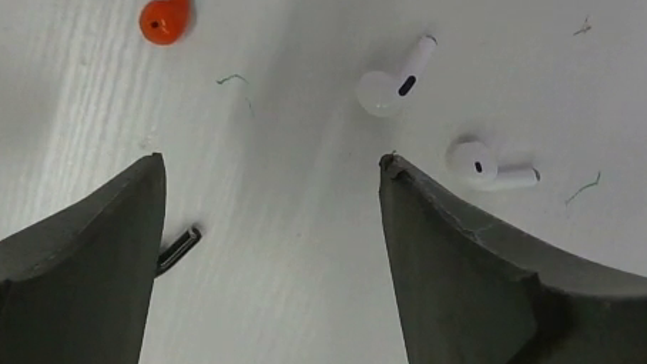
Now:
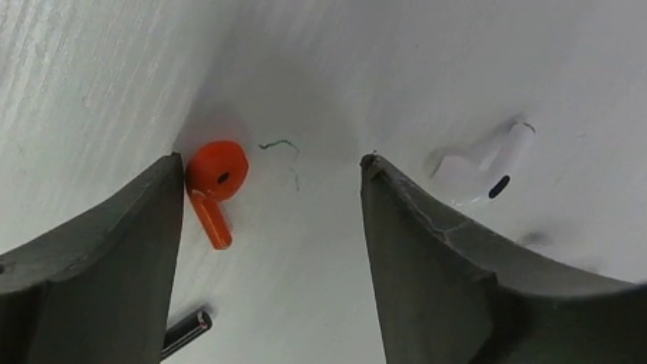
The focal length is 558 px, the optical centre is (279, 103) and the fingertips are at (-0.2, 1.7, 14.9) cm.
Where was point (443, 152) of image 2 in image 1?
[366, 68]
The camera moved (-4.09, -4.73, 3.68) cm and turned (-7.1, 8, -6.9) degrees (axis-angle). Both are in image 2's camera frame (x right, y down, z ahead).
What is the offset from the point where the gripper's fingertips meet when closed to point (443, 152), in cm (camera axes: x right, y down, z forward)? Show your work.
In image 1: (366, 68)
Lens distortion: small
Without the rotation = (366, 68) rotated by (7.1, -8, 6.9) degrees = (296, 5)
Disparity in x = 296 - 443 = -147 px
Pixels from centre = 296 - 279 = 17 px
Depth = (focal length * move right - pixels from centre * move ahead) / disparity = (558 * (-4.09) - 17 * 3.68) / (-147) = (-2282.22 - 62.56) / (-147) = -2344.78 / (-147) = 16.0 cm
Right of the camera = (x - centre x) * depth / focal length = (443 - 279) * 16.0 / 558 = 4.7 cm
Down from the camera = (y - centre y) * depth / focal length = (152 - 103) * 16.0 / 558 = 1.4 cm
Offset = (right, down, depth) - fingertips = (4.7, 1.4, 16.0) - (-0.2, 1.7, 14.9) = (4.9, -0.3, 1.1) cm
Between the fingers? maybe
